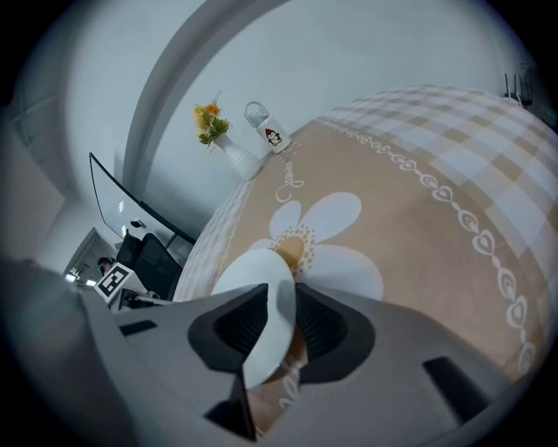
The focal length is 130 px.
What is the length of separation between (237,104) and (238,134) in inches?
6.23

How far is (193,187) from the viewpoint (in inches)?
34.90

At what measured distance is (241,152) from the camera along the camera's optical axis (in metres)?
0.452

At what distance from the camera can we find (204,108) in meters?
0.295

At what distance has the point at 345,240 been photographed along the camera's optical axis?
0.363 feet

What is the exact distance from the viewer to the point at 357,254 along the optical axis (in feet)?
0.313

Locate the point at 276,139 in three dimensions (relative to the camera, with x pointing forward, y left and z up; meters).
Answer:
(0.449, 0.014, 0.304)

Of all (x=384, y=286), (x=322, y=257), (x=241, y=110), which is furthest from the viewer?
(x=241, y=110)

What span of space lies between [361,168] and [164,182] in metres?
1.296

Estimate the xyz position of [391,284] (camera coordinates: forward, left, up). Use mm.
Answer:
(67, -74, -42)

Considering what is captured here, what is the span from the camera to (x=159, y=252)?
0.678 metres

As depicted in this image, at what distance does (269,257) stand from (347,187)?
0.402 feet

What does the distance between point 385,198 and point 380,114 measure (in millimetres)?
244

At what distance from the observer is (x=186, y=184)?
87.1 cm

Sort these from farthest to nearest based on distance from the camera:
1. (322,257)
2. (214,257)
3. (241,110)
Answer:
(241,110), (214,257), (322,257)

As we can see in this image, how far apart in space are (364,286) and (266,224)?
168mm

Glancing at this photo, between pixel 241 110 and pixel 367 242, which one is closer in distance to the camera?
pixel 367 242

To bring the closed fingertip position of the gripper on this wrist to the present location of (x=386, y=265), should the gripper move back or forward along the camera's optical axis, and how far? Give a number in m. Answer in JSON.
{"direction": "back", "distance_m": 0.031}

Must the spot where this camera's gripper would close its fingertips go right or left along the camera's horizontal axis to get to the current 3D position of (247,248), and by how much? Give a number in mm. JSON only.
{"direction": "left", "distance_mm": 49}

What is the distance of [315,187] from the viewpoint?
0.625 ft

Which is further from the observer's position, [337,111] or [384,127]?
[337,111]

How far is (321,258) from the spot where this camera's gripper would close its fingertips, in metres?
0.049

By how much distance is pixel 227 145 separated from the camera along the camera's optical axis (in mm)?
432

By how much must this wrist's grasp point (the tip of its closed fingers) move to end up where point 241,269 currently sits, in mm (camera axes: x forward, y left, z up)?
(54, 43, -10)

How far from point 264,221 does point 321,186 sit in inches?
4.37

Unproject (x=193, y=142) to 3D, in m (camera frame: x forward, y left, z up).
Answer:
(0.657, 0.540, 0.479)

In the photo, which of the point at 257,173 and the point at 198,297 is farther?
the point at 257,173
